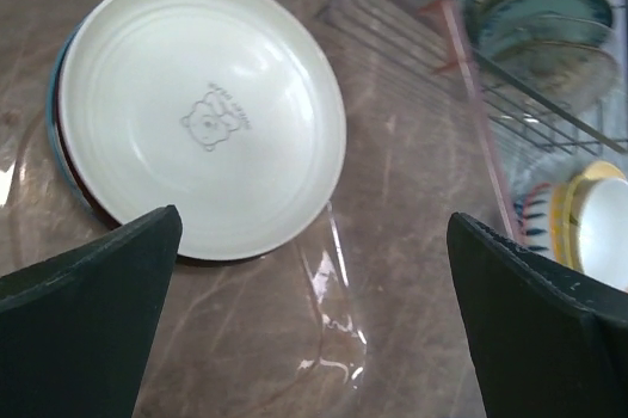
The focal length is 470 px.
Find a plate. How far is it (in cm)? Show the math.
Pixel: (201, 102)
Endpoints: (70, 45), (336, 183)
Size in pixels = sqrt((336 - 70)**2 + (183 - 45)**2) = 300 px
Real size ~ 19.7 cm
Depth = focal length * real size / size in pixels = 470 * 19.7 / 300 = 30.9 cm
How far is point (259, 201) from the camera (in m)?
0.339
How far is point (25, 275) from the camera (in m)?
0.091
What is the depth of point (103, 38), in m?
0.288
